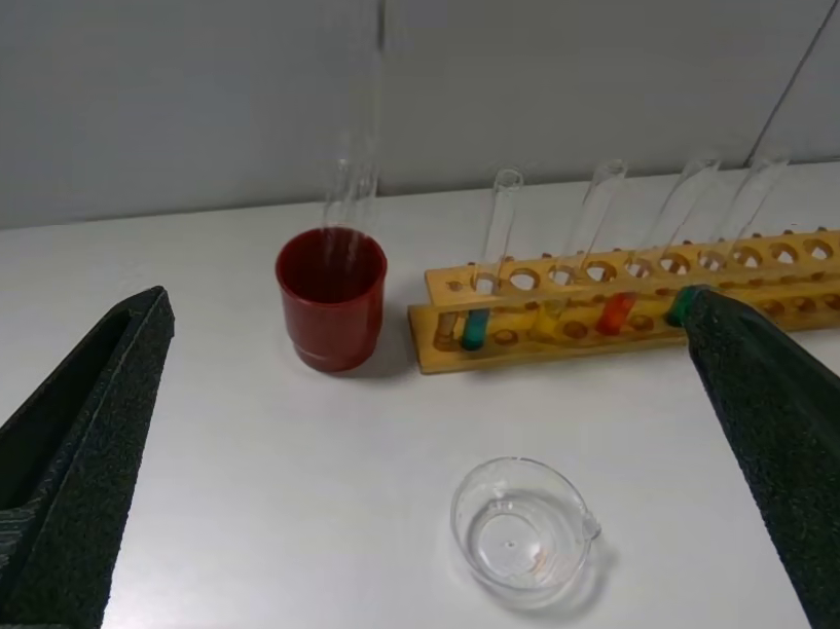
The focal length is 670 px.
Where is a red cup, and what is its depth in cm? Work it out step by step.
Pixel: (333, 284)
Endpoints: (331, 228), (331, 371)
Apparent size = 371 - 228 = 143 px
Actual size: about 11.0 cm
Depth = focal length * actual size / apparent size = 670 * 11.0 / 143 = 51.5 cm
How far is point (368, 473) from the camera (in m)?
0.47
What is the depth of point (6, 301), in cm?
56.7
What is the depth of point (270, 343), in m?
0.54
